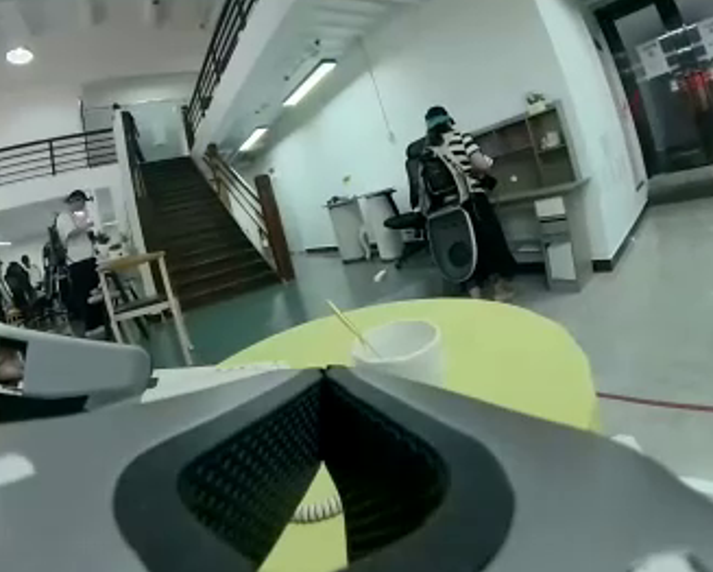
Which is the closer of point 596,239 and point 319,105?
point 596,239

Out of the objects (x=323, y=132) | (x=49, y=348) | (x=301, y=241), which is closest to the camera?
(x=49, y=348)

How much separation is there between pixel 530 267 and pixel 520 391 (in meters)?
2.523

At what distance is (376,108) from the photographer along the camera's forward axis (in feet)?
10.435

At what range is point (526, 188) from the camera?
2268 mm

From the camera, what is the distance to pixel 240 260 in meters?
3.544

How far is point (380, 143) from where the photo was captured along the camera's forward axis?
3329 mm

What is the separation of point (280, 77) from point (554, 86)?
3.058 m

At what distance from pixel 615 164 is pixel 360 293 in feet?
7.734

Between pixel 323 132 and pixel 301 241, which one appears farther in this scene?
pixel 301 241

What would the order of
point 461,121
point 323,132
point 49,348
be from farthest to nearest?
point 323,132
point 461,121
point 49,348

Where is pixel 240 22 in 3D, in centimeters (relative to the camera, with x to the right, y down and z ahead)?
(-122.0, -276.1, 263.7)

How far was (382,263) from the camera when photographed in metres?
3.263

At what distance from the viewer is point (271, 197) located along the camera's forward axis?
3311 millimetres

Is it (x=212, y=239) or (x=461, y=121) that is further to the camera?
(x=212, y=239)

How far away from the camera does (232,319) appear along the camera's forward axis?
256.2 cm

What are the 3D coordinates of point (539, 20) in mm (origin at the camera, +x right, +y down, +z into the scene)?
(1347, -1745, 1668)

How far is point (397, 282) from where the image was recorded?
249.5 centimetres

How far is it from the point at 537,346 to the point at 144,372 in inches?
16.88

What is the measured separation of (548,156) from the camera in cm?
204.1

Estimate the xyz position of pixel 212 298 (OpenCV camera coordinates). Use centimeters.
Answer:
(-144.4, 16.1, 318.1)

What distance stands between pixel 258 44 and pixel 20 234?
4039mm

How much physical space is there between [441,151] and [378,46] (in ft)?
5.869
